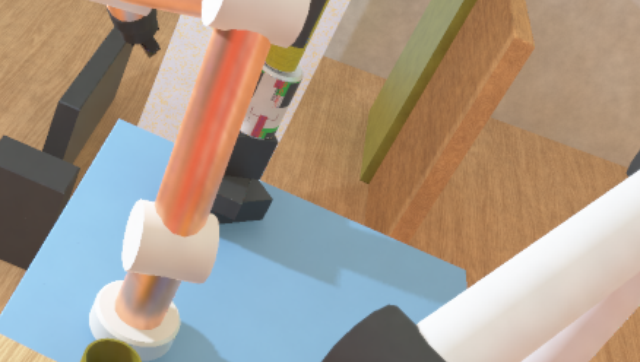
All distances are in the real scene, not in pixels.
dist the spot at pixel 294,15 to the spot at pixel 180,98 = 135.6 centimeters
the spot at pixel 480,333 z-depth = 63.6 centimeters
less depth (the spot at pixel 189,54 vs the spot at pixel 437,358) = the spot at pixel 437,358
